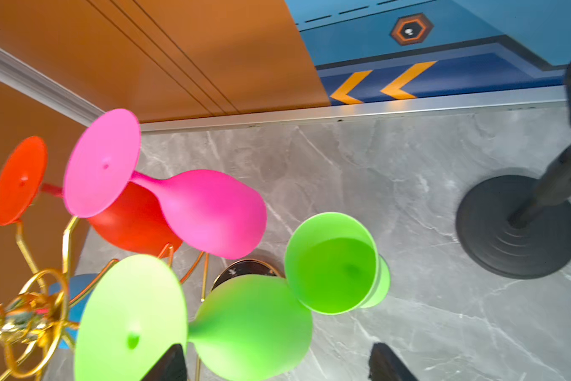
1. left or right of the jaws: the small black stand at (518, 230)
right
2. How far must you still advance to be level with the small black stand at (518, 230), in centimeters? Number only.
19.7
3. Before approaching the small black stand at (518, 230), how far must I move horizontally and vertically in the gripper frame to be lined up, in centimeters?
right 26.9; down 8.5
